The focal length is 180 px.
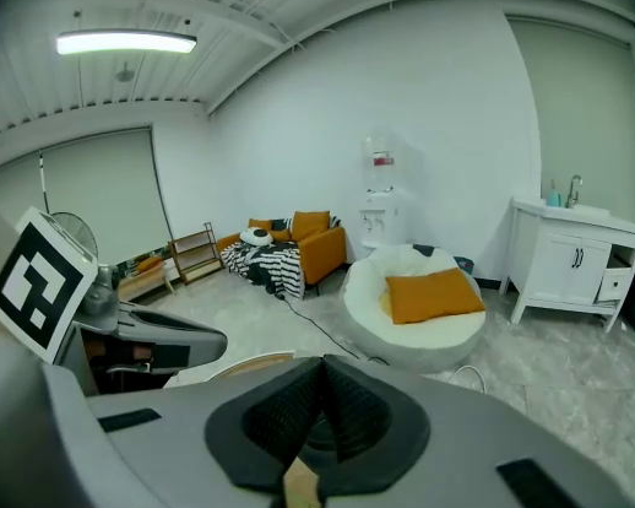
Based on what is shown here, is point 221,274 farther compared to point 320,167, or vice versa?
point 221,274

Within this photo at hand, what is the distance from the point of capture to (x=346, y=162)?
172.3 cm

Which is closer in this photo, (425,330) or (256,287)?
(425,330)

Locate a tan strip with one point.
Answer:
[299,507]

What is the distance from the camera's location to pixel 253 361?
53.0cm

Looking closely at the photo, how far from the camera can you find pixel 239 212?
3018mm

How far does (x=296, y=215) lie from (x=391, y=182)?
1.211 metres

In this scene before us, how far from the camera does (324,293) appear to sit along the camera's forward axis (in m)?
1.730

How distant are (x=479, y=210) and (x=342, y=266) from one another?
149.5cm

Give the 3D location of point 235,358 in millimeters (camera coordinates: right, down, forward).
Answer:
(-565, 712, 1110)

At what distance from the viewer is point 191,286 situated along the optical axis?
242.1 centimetres

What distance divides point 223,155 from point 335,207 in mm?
2328

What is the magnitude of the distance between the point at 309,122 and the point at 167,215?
8.015ft

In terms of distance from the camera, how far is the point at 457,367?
2.448 feet

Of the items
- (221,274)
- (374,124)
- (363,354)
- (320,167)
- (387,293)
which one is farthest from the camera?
(221,274)

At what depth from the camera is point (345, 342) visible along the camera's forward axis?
1113 millimetres

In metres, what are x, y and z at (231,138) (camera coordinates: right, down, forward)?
(-1.378, -1.854, 2.574)

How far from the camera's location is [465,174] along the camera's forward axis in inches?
46.21
